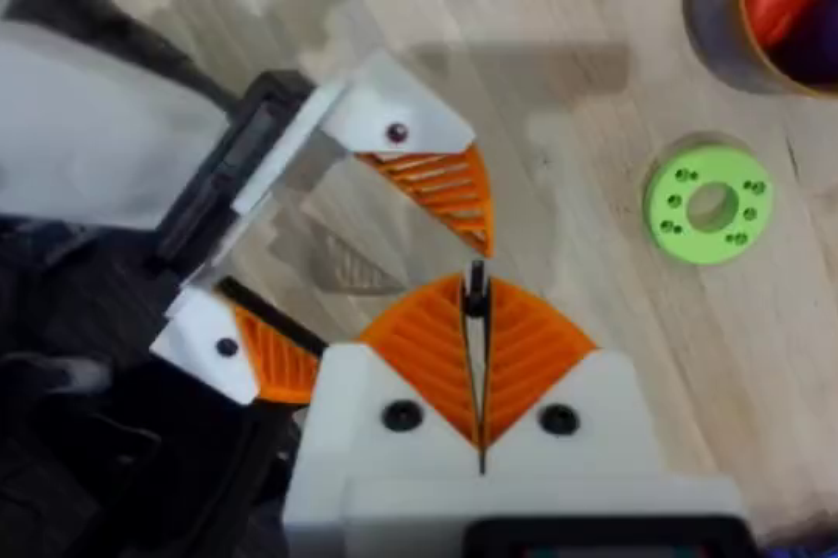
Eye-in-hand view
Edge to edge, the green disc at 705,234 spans 0.087 metres.
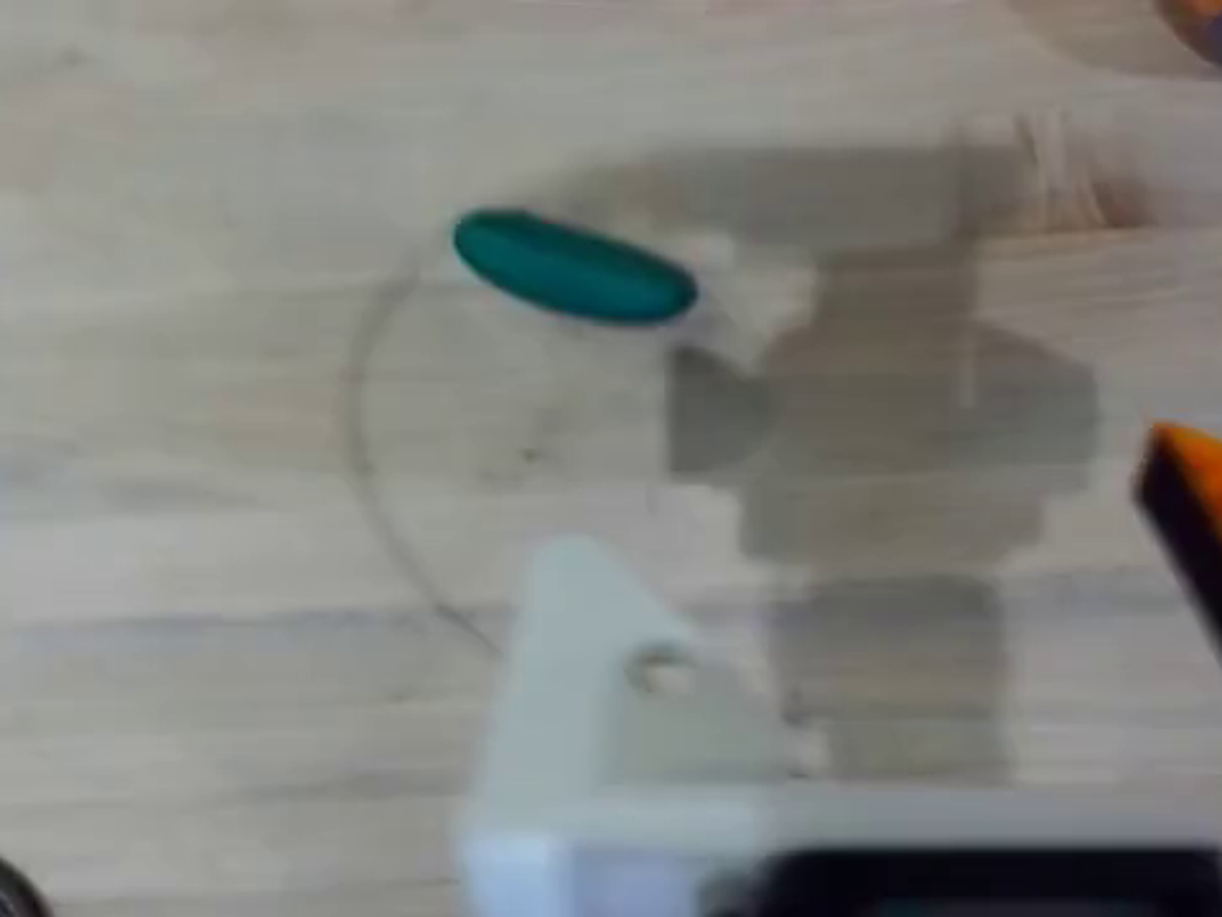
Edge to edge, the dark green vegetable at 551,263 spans 0.033 metres.
